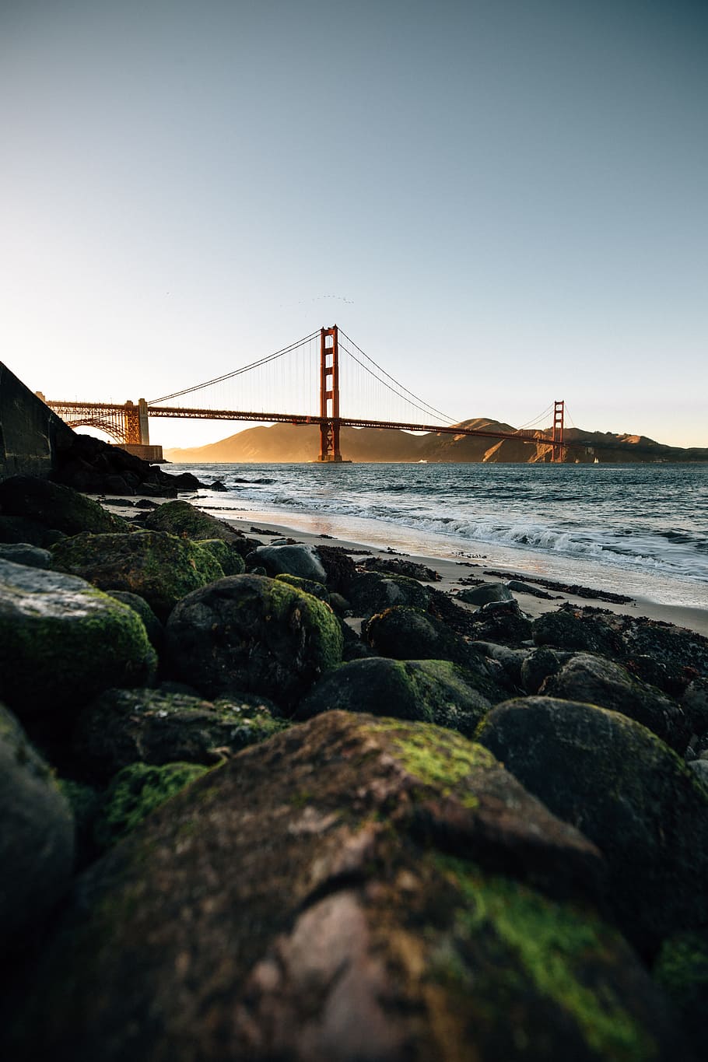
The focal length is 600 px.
**Question:** What distance separates the dark gray rock seen at (166, 730) from the camera (meters)?
**Answer:** 1.84 m.

